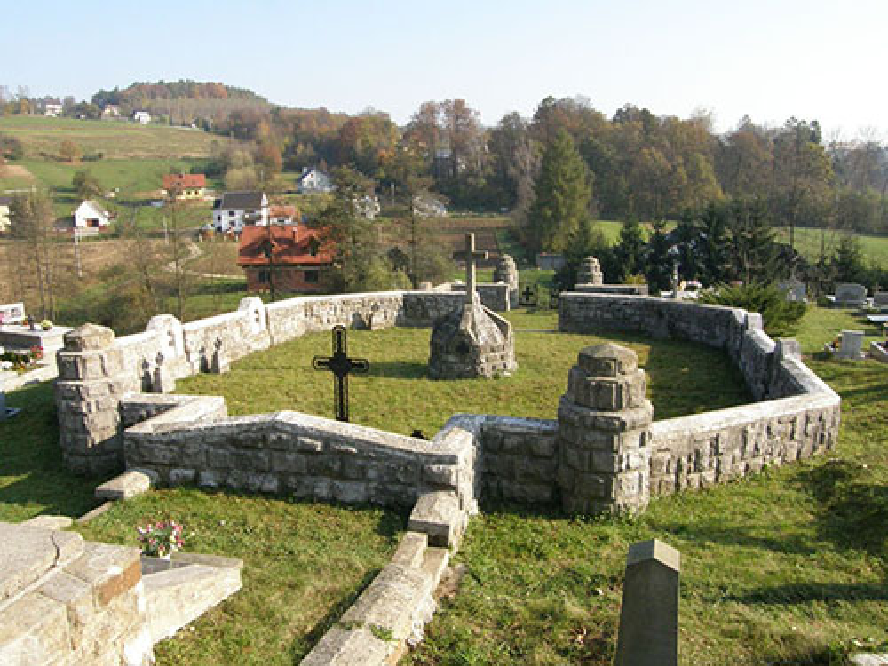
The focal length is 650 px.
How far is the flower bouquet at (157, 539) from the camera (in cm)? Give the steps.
Edges: (137, 538), (184, 538)
Actual span ≈ 34.5 cm
Apparent span = 184 - 137 = 47 px
Depth = focal length * actual span / apparent span = 650 * 34.5 / 47 = 477.1 cm
